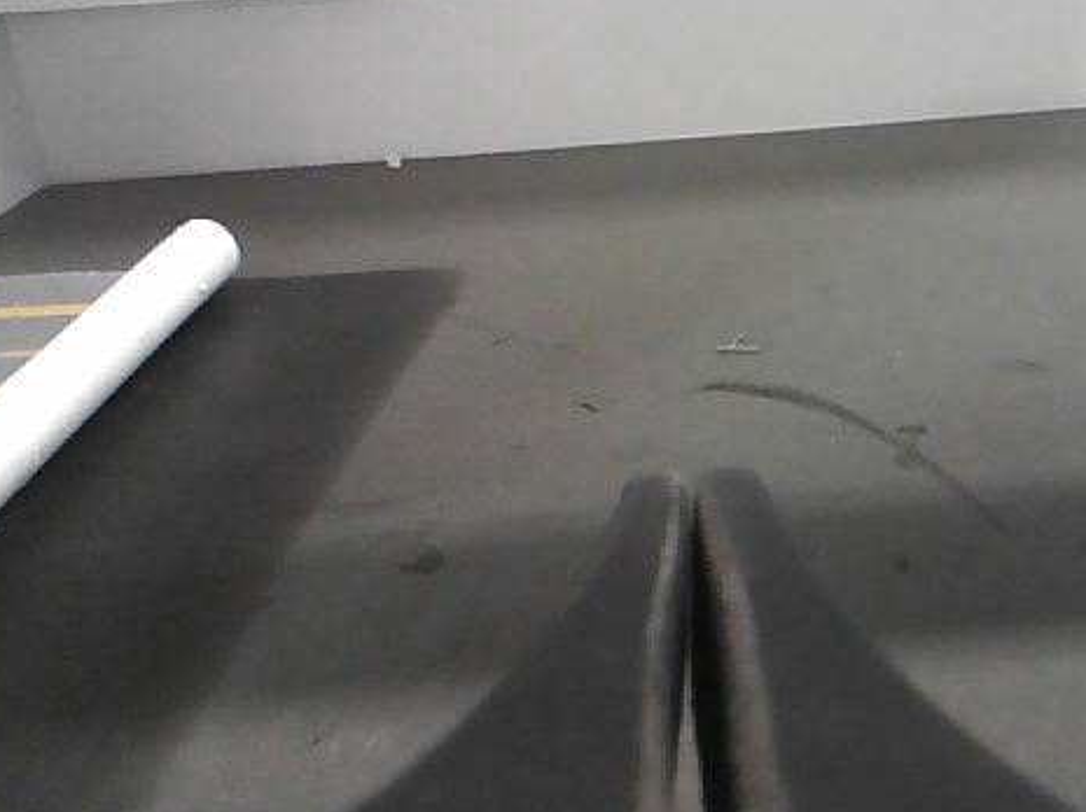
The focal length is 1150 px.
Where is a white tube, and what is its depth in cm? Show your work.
Location: (50, 395)
Edges: (54, 339), (109, 393)
Apparent span = √((109 - 54)² + (393 - 339)²) = 77 px
True span ≈ 3.2 cm
Distance from the camera = focal length × true span / apparent span = 1150 × 3.2 / 77 = 47.8 cm
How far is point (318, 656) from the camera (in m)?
0.352
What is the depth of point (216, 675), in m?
0.346
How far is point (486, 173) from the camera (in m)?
0.817
